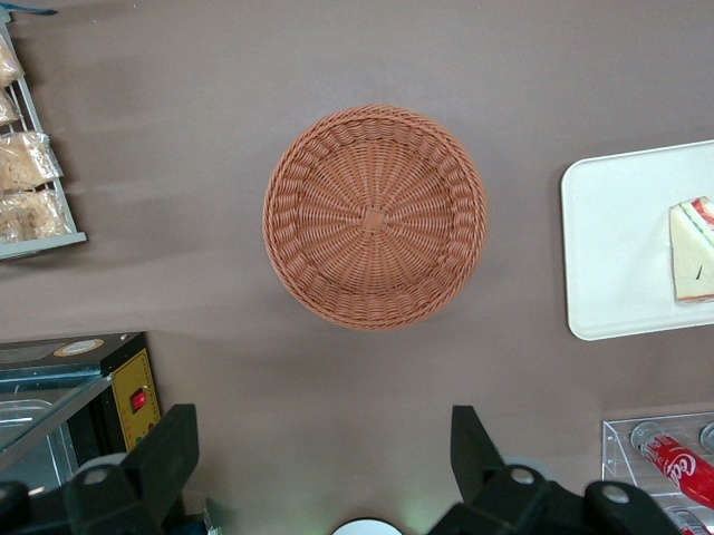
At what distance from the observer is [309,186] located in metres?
0.60

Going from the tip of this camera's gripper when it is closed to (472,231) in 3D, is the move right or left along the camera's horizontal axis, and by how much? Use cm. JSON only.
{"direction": "right", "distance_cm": 16.0}

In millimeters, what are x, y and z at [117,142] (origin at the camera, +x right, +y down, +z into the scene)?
(-340, -184, 602)

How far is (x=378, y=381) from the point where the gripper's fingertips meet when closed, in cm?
52.1

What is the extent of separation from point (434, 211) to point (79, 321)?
0.56m

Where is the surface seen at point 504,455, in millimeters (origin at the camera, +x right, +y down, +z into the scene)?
(233, 293, 692)

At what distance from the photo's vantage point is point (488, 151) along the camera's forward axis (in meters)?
0.60

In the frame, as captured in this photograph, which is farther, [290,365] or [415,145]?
[290,365]

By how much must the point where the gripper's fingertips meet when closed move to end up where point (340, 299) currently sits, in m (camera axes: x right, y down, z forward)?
(-0.015, -0.015, 0.453)

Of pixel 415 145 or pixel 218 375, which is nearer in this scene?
pixel 415 145

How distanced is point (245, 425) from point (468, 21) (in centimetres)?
67.0

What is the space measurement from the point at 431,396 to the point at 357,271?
0.23 metres

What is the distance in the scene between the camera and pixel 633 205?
0.61 metres

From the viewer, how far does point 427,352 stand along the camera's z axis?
0.66m

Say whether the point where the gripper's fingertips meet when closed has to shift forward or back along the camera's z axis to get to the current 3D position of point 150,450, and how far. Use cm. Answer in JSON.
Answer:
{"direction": "back", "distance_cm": 4.7}

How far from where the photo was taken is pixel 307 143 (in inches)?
21.69

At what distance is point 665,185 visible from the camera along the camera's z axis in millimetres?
601

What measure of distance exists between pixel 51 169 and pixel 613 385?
86.6 cm

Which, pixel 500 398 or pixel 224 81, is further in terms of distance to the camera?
pixel 500 398

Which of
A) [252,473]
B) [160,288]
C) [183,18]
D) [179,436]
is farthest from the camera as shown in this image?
[252,473]

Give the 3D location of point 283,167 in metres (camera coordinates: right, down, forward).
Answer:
(-0.097, -0.135, 0.554)

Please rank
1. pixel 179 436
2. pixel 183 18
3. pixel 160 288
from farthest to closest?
pixel 160 288 → pixel 183 18 → pixel 179 436

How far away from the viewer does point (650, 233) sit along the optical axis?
2.018 ft

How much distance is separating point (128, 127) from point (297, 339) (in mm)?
383

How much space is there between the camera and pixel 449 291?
0.58 m

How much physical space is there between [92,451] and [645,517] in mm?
642

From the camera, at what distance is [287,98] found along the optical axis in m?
0.59
